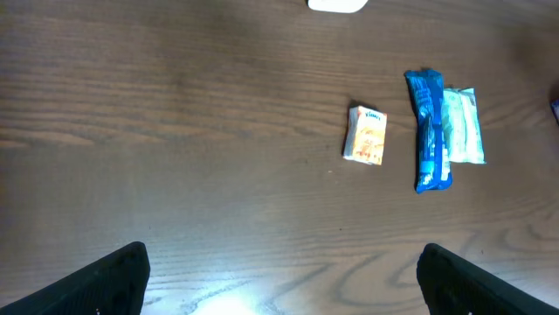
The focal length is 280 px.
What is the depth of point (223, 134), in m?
0.357
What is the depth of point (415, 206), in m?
0.448
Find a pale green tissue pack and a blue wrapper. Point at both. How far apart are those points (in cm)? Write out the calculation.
Pale green tissue pack: at (460, 121), depth: about 45.3 cm
Blue wrapper: at (425, 83), depth: about 44.3 cm
Difference across the image: about 8.5 cm
Depth difference = 45.3 - 44.3 = 1.0 cm
Distance = sqrt(difference across the image^2 + depth difference^2) = sqrt(8.5^2 + 1.0^2) = 8.6 cm
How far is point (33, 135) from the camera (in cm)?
29.3
